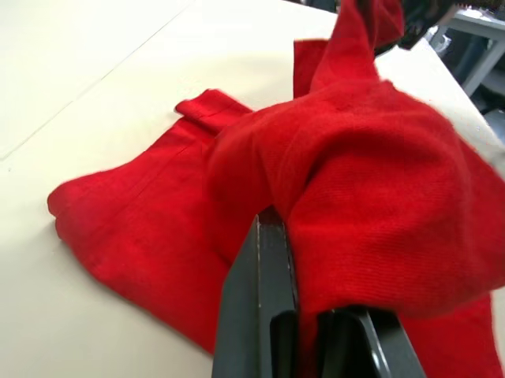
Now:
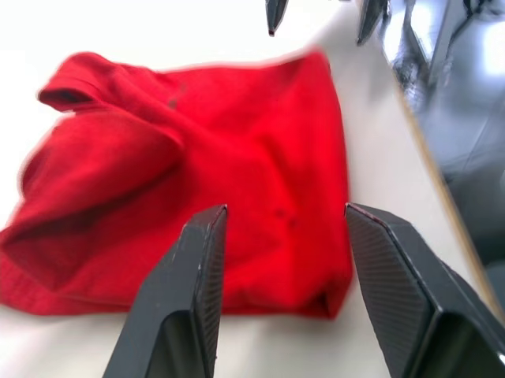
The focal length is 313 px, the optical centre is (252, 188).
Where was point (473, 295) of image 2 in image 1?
on the gripper
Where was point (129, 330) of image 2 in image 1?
on the gripper
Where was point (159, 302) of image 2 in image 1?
on the gripper
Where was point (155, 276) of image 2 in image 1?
on the gripper
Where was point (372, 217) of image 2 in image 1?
on the gripper
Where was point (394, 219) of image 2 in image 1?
on the gripper
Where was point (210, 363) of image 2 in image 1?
on the gripper
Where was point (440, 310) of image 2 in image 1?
on the gripper
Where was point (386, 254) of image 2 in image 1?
on the gripper
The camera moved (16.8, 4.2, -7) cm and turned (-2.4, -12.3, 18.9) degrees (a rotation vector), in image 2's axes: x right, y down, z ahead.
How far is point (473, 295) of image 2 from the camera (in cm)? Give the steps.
Same point in image 1: it moves with the camera, so can't triangulate
Depth by eye ≈ 5.9 cm
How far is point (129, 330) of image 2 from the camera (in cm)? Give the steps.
Same point in image 1: it moves with the camera, so can't triangulate
Depth by eye ≈ 5.5 cm
